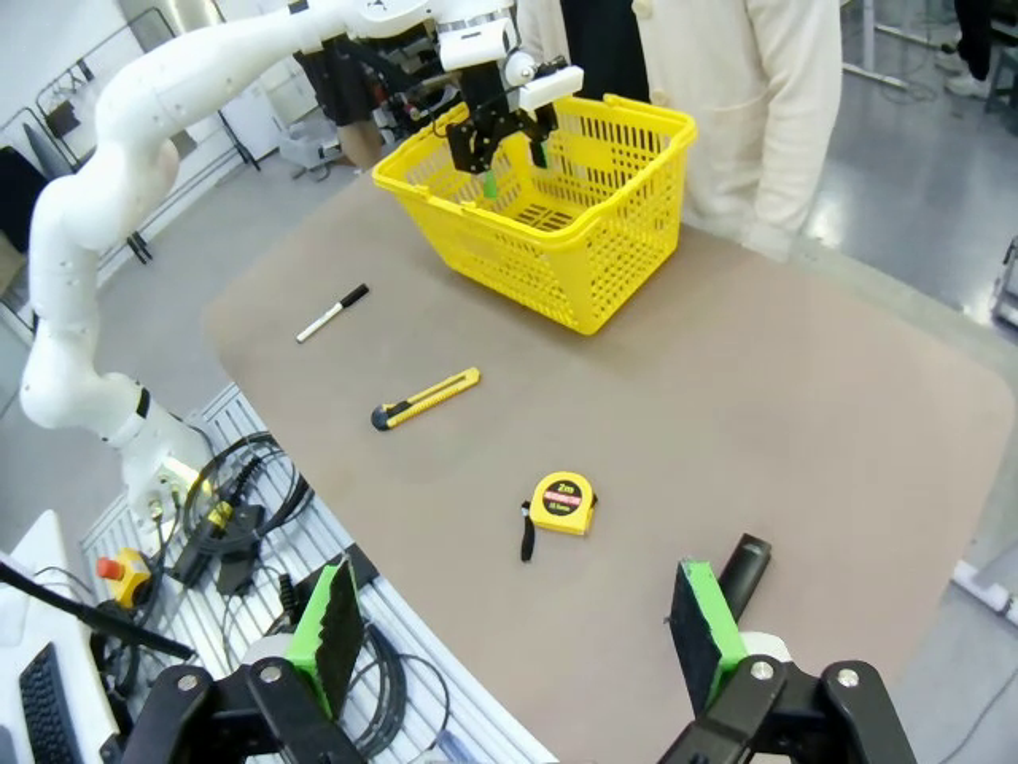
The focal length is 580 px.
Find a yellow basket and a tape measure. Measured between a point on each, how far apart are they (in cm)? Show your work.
Yellow basket: pixel (570, 234), depth ≈ 51.4 cm
Tape measure: pixel (563, 500), depth ≈ 54.7 cm
Difference in the image plane ≈ 24.8 cm
Depth difference = 54.7 - 51.4 = 3.3 cm
Distance = sqrt(difference in the image plane^2 + depth difference^2) = sqrt(24.8^2 + 3.3^2) = 25.0 cm
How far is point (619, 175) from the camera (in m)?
0.72
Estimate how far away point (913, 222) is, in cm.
180.8
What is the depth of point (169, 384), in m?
2.53
